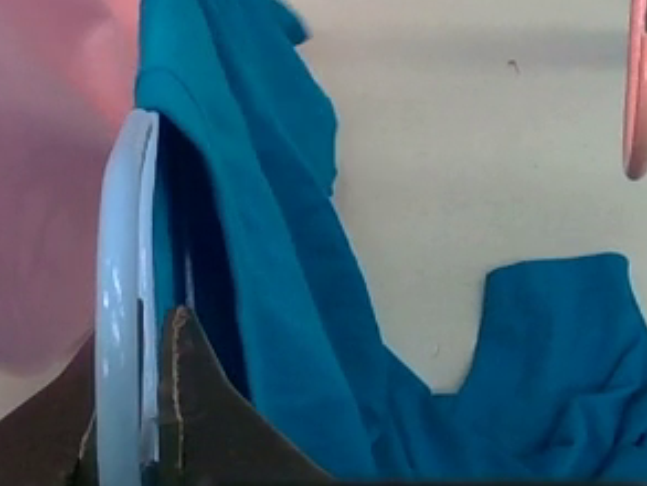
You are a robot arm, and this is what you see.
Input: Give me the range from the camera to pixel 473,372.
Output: 45.5 centimetres
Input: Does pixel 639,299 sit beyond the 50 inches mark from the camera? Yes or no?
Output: no
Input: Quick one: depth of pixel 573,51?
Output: 52.8 centimetres
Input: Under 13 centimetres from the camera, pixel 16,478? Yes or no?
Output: yes
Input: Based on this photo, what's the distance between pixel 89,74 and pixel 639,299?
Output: 32.3 centimetres
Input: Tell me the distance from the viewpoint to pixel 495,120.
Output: 52.2 centimetres
